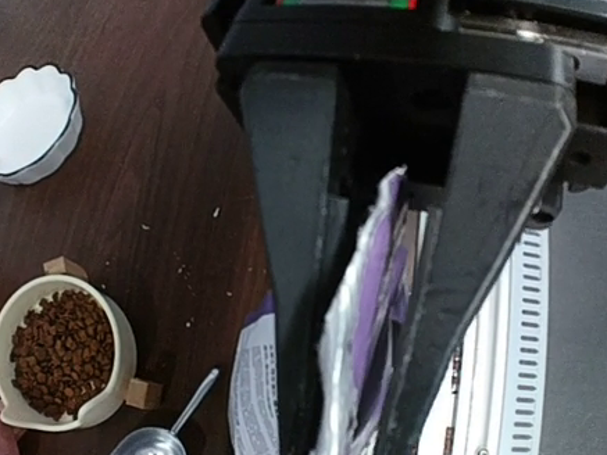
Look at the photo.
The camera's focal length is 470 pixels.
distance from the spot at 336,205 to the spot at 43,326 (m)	0.345
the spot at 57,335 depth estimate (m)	0.332
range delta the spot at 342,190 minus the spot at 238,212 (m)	-0.332
